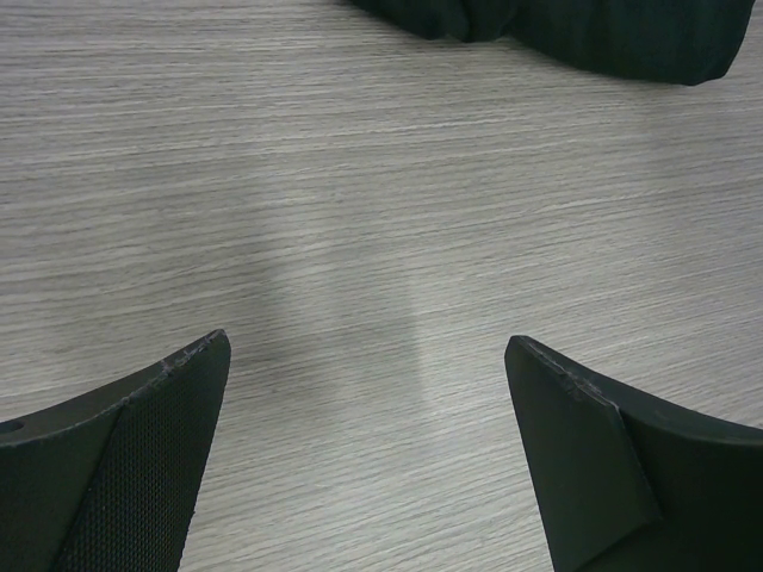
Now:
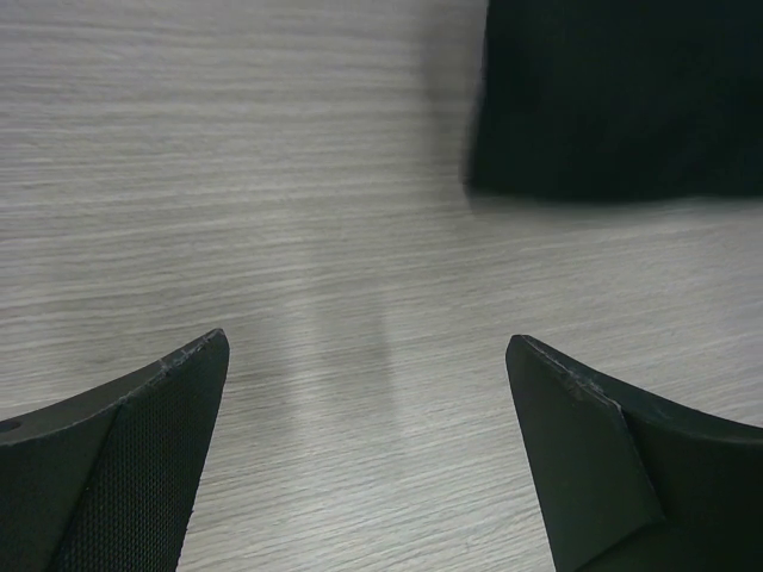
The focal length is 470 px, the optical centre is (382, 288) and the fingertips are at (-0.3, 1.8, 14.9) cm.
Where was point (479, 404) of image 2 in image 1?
[496, 386]
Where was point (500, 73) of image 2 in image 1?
out of view
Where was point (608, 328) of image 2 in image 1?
[643, 296]
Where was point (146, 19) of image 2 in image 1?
out of view
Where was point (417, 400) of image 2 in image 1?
[427, 384]
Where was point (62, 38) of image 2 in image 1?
out of view
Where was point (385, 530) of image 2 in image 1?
[392, 527]
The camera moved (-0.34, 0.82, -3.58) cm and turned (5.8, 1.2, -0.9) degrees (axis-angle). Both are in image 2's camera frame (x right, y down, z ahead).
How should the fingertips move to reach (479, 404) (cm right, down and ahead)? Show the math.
Same point in image 1: (496, 386)
Lens distortion: small
Without the rotation = (496, 386) rotated by (-5.8, -1.2, 0.9) degrees = (487, 438)
Parallax in y = 438 - 404 = 34 px
Pixels from centre = 438 - 288 = 150 px
Depth = (focal length * move down - pixels from centre * move ahead) / parallax = (470 * 0.82 - 150 * (-3.58)) / 34 = (385.4 - (-537)) / 34 = 922.4 / 34 = 27.1 cm
Right of the camera = (x - centre x) * depth / focal length = (479 - 382) * 27.1 / 470 = 5.6 cm
Down from the camera = (y - centre y) * depth / focal length = (404 - 288) * 27.1 / 470 = 6.7 cm
Offset = (right, down, depth) - fingertips = (5.6, 6.7, 27.1) - (-0.3, 1.8, 14.9) = (5.9, 4.9, 12.2) cm
Between the fingers? no
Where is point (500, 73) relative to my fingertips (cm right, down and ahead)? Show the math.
Same point in image 1: out of view, so can't triangulate
Estimated depth ≈ 30.1 cm
Right of the camera = (x - centre x) * depth / focal length = (500 - 382) * 30.1 / 470 = 7.6 cm
Down from the camera = (y - centre y) * depth / focal length = (73 - 288) * 30.1 / 470 = -13.8 cm
Offset = (right, down, depth) - fingertips = (7.6, -13.8, 30.1) - (-0.3, 1.8, 14.9) = (7.9, -15.6, 15.2) cm
Between the fingers? no
